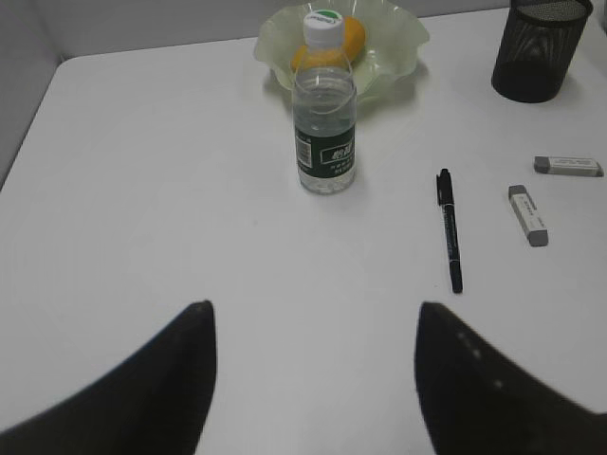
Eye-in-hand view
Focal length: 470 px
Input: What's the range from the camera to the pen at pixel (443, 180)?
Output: approx. 46.9 cm
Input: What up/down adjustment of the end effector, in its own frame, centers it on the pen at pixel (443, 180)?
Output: down: 6.5 cm
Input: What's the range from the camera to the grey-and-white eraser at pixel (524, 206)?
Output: approx. 43.9 cm
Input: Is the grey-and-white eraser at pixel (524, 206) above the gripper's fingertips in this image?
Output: yep
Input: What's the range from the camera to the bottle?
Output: approx. 39.7 cm
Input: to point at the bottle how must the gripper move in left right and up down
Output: right: 1.4 cm and up: 2.9 cm
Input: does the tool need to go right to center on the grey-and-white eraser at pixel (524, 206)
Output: yep
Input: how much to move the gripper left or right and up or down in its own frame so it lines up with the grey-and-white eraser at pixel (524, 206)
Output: right: 20.1 cm and down: 7.8 cm
